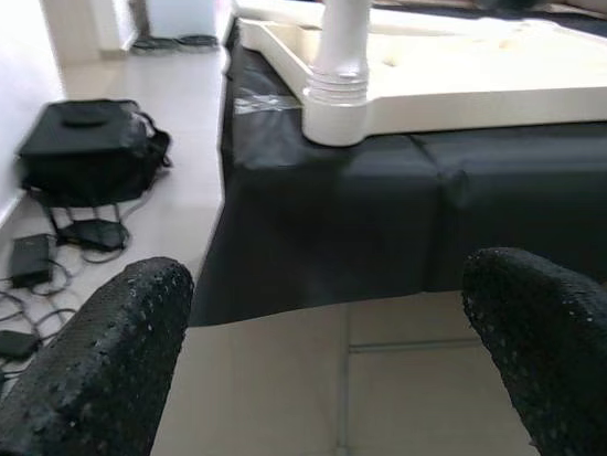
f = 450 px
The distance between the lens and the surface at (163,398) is 7.9 cm.
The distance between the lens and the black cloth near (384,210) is 32.7 cm.
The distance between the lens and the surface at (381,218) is 32.8 cm.
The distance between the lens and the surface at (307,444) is 89.6 cm.
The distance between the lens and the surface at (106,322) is 6.7 cm.
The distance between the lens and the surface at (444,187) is 32.9 cm.
